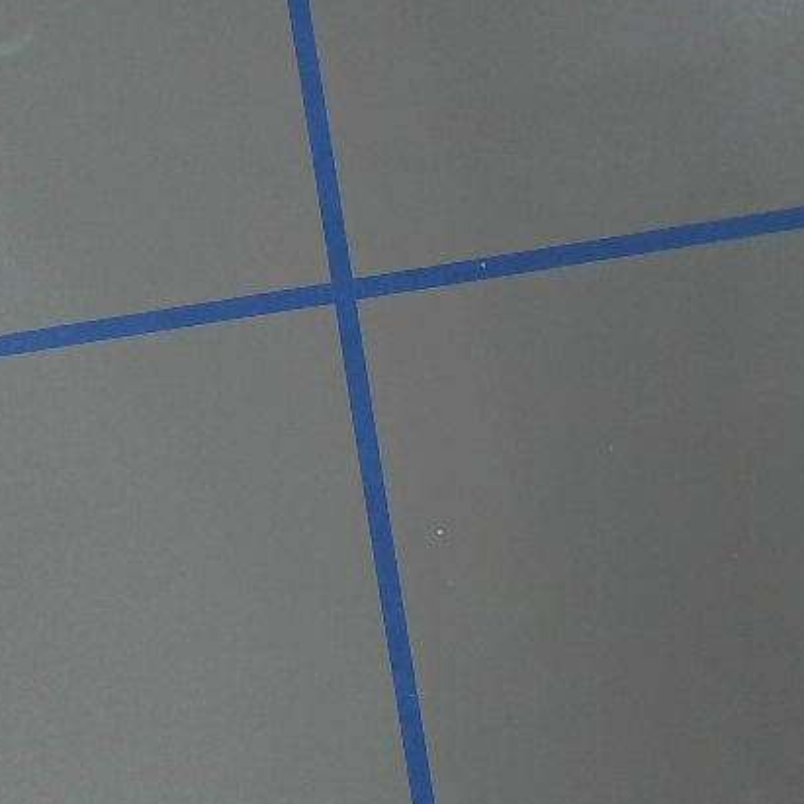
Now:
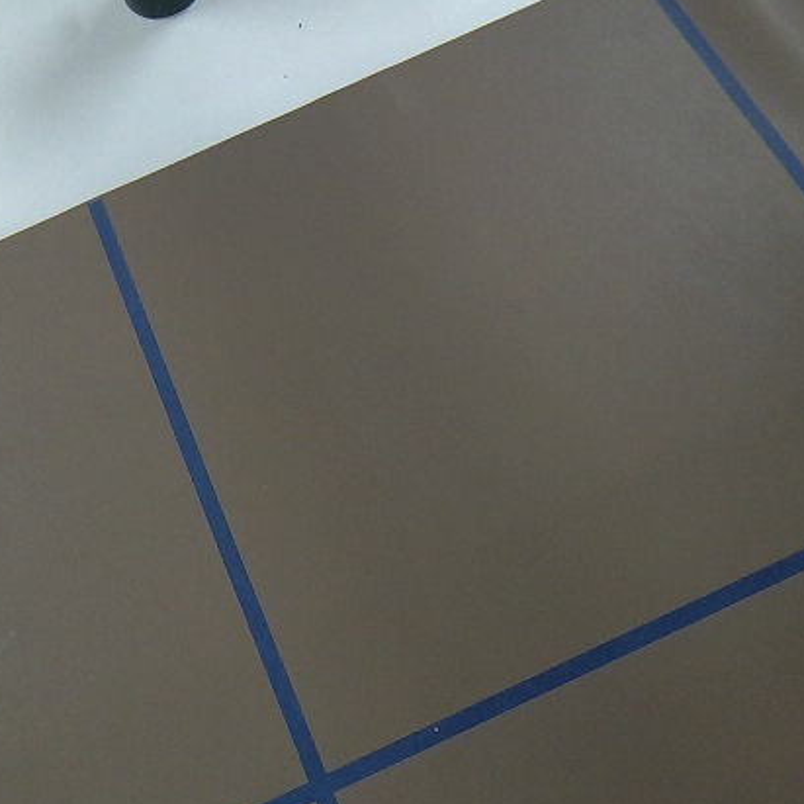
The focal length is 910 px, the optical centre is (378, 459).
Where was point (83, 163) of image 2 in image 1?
out of view
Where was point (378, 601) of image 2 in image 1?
[458, 111]
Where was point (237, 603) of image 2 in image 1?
[297, 70]
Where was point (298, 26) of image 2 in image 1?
out of view
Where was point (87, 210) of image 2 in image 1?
out of view
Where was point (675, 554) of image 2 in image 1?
[803, 150]
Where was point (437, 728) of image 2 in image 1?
[484, 264]
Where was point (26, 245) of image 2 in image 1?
out of view
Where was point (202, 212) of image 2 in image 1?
out of view
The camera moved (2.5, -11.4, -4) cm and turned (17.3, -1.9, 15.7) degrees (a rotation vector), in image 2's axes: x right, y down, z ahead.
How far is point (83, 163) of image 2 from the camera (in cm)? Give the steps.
In image 1: out of view, so can't triangulate
Depth ~ 74.0 cm
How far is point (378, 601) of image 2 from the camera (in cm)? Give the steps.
In image 1: (458, 111)
Lens distortion: small
Corrected for the turn = (458, 111) rotated by (-17.3, 1.9, -15.7) degrees = (427, 386)
Disparity in y = 386 - 601 = -215 px
Pixels from centre = 386 - 459 = -73 px
Depth = (focal length * move down - pixels from centre * move ahead) / disparity = (910 * (-11.4) - (-73) * (-4)) / (-215) = (-10374 - 292) / (-215) = -10666 / (-215) = 49.6 cm
